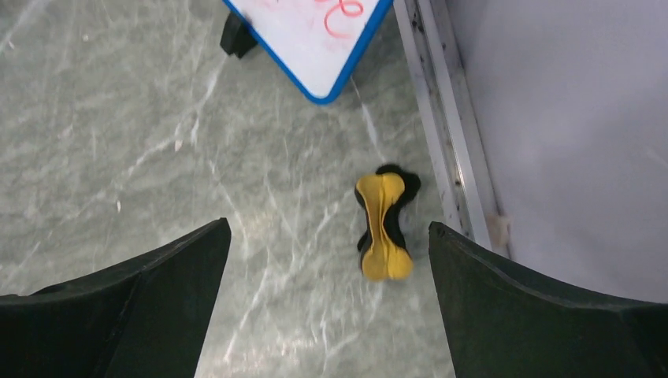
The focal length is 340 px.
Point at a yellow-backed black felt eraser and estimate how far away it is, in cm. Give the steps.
Location: (386, 189)
Edges: (378, 280), (390, 163)
Apparent size = √((390 - 378)² + (280 - 163)²) = 118 px
Real size ≈ 8.5 cm
Distance from the camera = focal length × real size / apparent size = 340 × 8.5 / 118 = 24.5 cm
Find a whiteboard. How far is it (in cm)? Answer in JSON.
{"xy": [313, 33], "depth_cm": 21.5}
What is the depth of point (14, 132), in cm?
30.7
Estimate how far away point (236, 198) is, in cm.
27.4
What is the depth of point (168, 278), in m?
0.097
